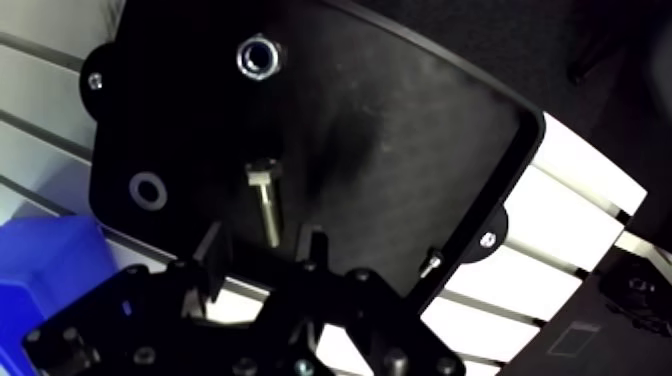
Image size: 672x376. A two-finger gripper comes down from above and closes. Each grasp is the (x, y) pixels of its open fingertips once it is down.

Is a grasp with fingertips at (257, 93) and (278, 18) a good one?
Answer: Yes

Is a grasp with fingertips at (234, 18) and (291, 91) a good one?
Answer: Yes

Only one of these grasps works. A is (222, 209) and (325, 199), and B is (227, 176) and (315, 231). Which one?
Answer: A

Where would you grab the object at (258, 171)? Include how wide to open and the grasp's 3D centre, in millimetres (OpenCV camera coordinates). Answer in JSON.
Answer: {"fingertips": [[240, 206], [305, 195]], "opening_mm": 34, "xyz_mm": [-30, 1, 189]}

